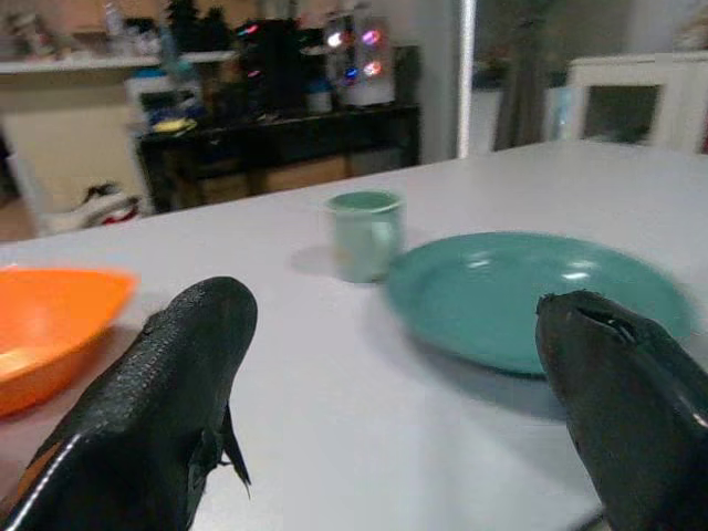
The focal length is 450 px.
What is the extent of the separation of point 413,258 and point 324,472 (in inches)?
8.71

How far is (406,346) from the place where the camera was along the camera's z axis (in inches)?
13.58

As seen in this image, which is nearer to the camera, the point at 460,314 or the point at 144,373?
the point at 144,373

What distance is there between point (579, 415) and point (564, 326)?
0.016 metres

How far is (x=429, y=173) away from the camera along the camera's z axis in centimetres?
87.6

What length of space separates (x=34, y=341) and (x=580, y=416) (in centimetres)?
41.3

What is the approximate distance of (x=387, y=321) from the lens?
0.379 metres

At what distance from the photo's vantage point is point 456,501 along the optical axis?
22.6 centimetres

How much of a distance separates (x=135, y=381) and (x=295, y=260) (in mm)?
450

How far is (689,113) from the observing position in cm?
118.0

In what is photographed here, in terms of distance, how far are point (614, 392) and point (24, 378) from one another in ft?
1.039

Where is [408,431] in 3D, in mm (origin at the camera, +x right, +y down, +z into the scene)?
(31, 97, 270)

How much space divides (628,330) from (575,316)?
0.037 ft

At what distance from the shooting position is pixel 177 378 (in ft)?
0.214

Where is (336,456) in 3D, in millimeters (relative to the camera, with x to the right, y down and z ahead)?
(-12, 107, 258)

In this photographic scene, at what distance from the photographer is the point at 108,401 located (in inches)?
2.31

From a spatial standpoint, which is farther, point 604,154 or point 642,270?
point 604,154

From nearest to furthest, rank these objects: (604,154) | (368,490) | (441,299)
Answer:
(368,490) < (441,299) < (604,154)

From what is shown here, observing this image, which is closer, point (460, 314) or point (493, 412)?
point (493, 412)

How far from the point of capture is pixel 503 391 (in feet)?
0.956

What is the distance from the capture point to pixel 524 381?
0.297m

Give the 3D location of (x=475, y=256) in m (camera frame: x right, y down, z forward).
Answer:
(0.115, -0.012, 0.443)

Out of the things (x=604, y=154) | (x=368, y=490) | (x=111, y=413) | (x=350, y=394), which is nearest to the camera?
(x=111, y=413)
